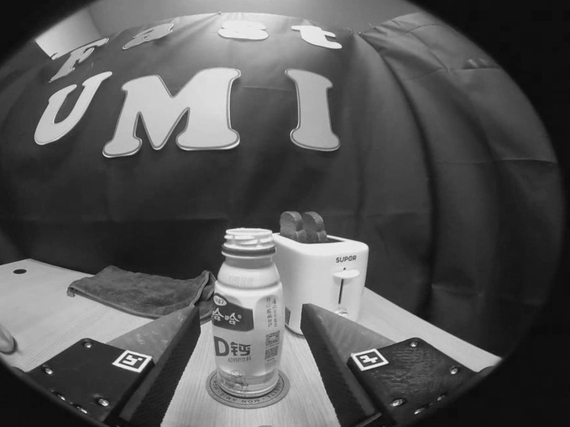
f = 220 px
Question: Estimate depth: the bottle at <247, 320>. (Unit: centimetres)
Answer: Approximately 11.3 centimeters

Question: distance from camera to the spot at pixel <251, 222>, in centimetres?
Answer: Approximately 46.0 centimeters

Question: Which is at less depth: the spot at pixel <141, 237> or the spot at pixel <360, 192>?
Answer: The spot at pixel <141, 237>

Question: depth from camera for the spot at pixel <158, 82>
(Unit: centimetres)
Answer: Approximately 37.8 centimeters

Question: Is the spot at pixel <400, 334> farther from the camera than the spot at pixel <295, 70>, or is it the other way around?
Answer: The spot at pixel <295, 70>

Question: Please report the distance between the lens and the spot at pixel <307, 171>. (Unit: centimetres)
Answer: Approximately 49.7 centimeters

